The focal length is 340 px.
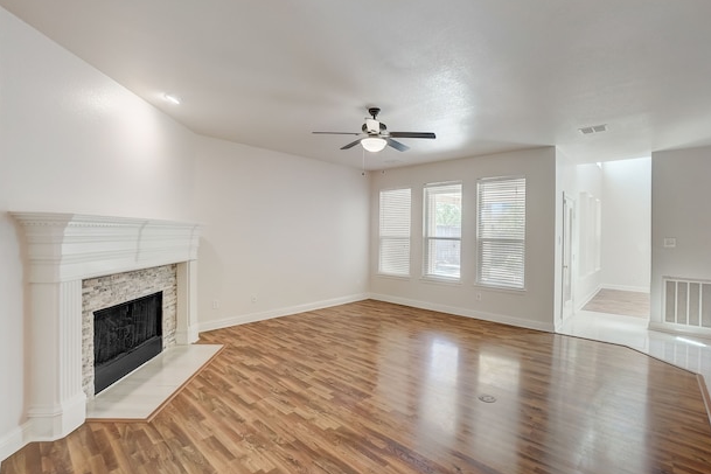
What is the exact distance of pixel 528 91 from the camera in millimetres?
3184

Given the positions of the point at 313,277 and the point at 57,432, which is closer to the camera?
the point at 57,432

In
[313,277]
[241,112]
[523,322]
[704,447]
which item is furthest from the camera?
[313,277]

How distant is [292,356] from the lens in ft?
13.5

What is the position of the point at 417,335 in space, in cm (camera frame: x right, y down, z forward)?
(91, 144, 497)

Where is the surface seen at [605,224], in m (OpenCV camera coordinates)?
(7.01, -0.35, 9.36)

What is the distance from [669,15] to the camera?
6.61 feet

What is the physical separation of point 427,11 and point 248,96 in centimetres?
208

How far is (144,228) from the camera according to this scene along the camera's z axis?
11.0ft

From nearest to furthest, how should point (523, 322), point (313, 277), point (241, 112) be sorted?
point (241, 112)
point (523, 322)
point (313, 277)

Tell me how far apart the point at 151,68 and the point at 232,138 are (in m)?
2.14

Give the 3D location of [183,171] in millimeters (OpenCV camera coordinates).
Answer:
(-2289, -884, 4562)

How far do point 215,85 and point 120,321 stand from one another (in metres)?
2.51

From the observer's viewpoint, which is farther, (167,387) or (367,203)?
(367,203)

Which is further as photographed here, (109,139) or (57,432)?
(109,139)

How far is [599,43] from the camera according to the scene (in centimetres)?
234

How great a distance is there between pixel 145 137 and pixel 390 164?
14.1ft

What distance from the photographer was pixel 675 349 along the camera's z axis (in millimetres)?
4406

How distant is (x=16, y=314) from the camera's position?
7.73ft

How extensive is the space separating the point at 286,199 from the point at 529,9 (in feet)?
15.4

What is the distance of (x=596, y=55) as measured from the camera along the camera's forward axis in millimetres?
2499

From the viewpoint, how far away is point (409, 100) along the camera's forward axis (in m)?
3.46

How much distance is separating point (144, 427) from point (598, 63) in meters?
4.50
